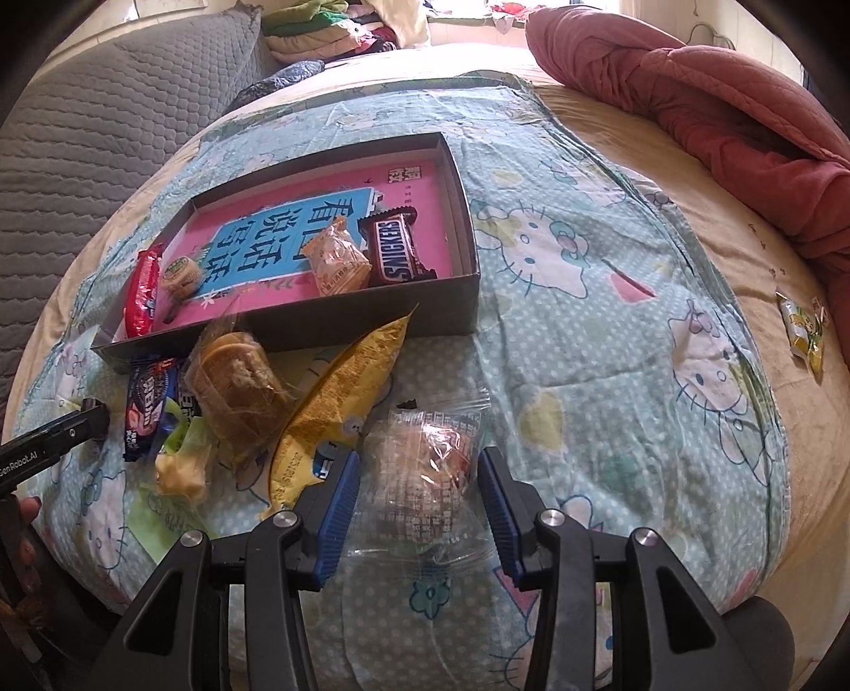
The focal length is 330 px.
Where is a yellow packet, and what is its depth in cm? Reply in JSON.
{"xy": [332, 413], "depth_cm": 12.8}
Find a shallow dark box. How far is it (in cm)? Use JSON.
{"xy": [447, 303], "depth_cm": 15.1}
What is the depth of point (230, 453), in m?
0.137
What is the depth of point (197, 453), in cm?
12.8
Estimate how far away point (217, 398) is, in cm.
12.8
